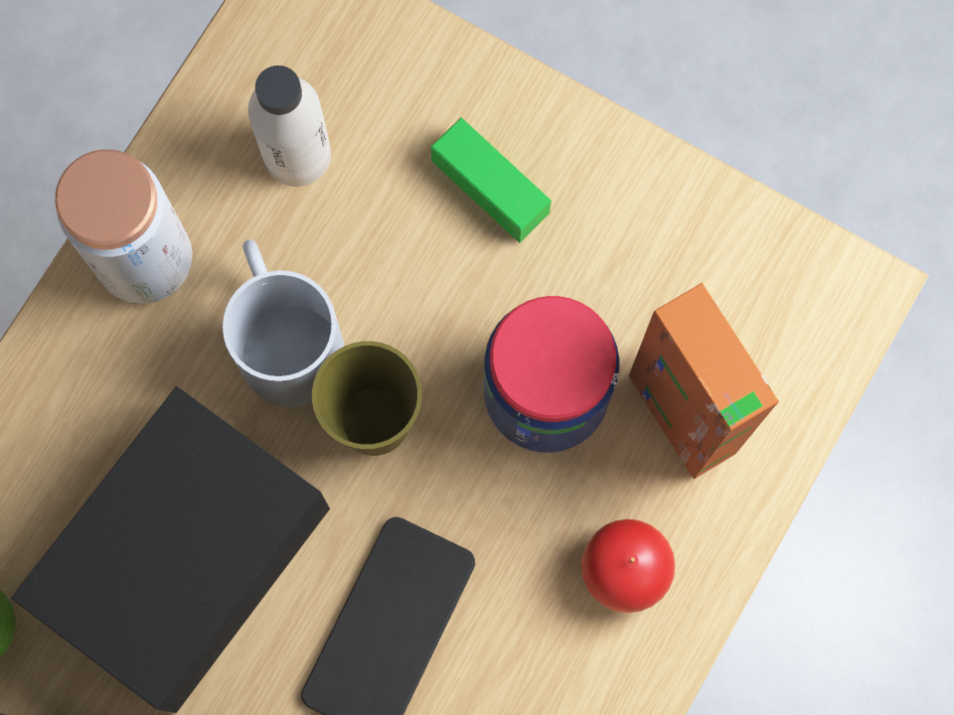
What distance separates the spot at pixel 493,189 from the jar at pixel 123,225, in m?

0.3

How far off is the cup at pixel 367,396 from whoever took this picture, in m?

1.3

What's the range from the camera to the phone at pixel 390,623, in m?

1.3

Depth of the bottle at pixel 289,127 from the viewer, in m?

1.3

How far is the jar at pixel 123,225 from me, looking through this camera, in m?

1.2

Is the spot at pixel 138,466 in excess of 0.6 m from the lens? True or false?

True

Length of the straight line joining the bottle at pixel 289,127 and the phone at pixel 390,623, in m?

0.3

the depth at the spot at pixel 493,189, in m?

1.3

